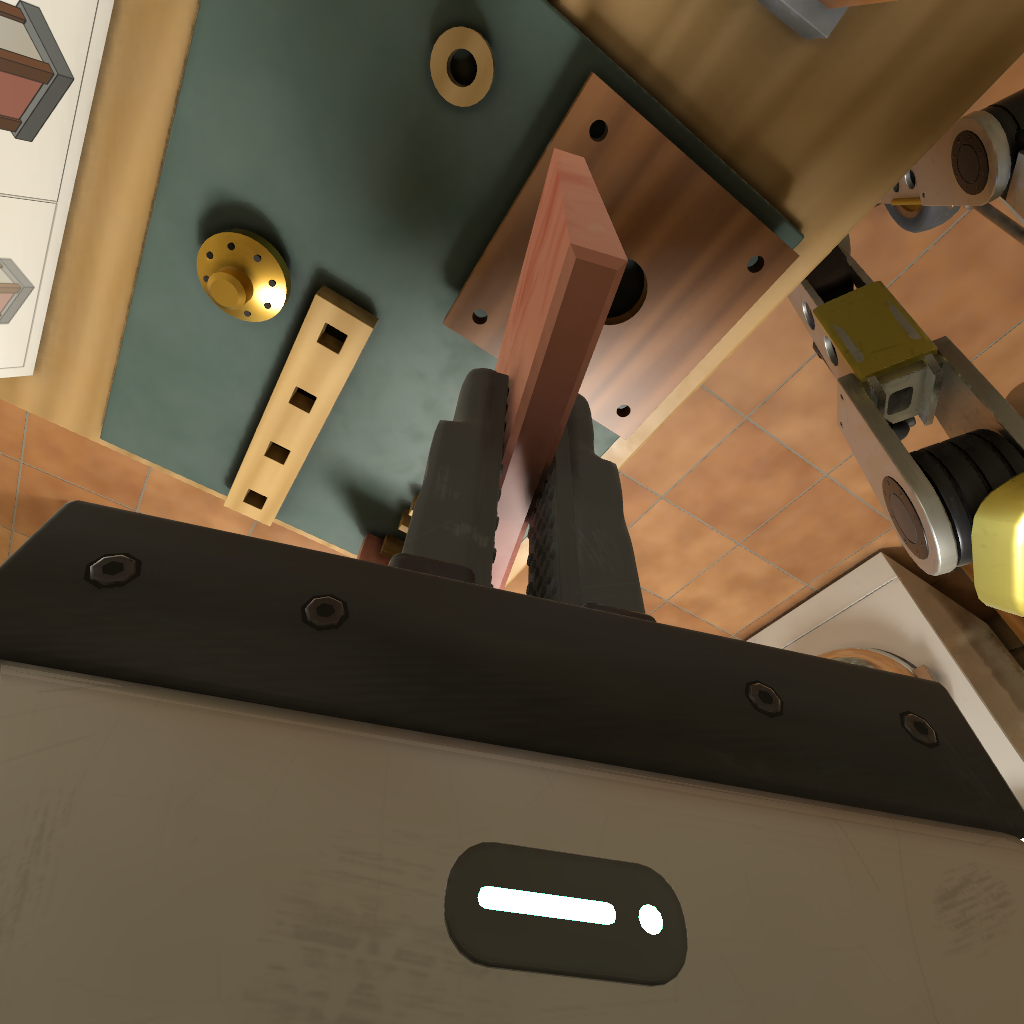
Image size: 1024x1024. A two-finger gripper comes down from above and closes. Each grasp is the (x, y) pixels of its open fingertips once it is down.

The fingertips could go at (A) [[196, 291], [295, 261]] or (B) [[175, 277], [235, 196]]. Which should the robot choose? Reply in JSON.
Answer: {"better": "A", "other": "slips"}

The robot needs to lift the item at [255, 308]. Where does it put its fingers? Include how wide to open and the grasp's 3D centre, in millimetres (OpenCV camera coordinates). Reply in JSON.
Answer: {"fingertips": [[190, 283], [300, 268]], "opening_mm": 73, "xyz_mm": [-167, -148, 357]}

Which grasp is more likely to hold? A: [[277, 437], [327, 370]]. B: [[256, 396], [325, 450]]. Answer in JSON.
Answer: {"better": "B", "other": "too_narrow"}

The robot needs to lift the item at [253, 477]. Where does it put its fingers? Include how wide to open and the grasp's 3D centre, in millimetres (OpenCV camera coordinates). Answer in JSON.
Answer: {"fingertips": [[255, 396], [334, 437]], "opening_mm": 62, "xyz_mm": [-164, -72, 433]}

